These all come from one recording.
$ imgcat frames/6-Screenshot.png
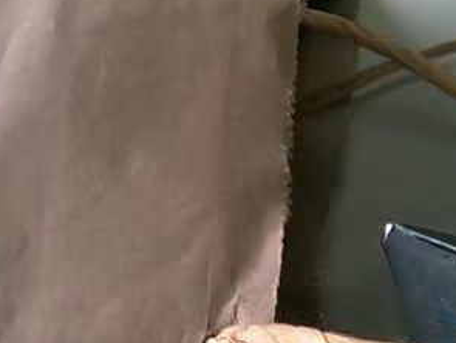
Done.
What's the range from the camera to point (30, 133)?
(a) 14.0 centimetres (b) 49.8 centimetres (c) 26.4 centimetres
a
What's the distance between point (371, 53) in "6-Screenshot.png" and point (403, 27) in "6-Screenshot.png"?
0.9 centimetres.
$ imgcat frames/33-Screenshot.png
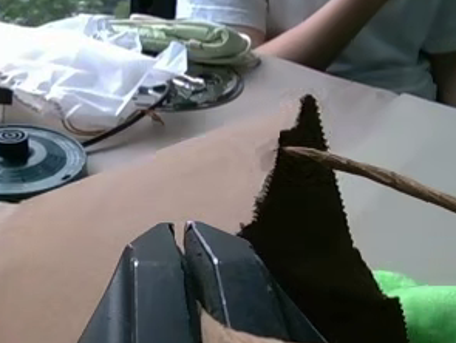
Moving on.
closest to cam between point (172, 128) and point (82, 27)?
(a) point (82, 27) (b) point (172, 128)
b
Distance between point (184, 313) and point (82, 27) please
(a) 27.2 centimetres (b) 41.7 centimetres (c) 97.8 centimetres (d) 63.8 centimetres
d
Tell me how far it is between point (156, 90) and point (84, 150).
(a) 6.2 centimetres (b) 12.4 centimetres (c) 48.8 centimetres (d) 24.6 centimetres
b
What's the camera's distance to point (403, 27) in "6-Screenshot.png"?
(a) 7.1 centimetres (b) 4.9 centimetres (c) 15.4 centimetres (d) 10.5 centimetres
c
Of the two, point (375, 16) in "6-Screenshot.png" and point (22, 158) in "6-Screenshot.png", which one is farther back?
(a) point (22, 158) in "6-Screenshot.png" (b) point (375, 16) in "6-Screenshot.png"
b
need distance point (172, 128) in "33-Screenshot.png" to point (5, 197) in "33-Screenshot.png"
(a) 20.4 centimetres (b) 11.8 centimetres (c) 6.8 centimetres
a
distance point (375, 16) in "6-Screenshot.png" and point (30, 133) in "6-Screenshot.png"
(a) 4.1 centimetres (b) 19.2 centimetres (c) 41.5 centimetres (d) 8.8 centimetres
d
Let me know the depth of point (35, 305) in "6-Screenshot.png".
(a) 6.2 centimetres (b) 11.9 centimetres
b
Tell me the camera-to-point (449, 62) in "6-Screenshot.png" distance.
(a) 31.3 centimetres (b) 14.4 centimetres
b
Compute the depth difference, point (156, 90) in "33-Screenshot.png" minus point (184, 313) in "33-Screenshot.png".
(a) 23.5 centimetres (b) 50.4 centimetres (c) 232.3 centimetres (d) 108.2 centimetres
b
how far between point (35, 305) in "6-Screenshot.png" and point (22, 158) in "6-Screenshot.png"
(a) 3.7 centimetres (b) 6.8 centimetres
a
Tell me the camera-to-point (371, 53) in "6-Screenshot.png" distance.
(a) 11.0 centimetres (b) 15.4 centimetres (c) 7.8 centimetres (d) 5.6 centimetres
b
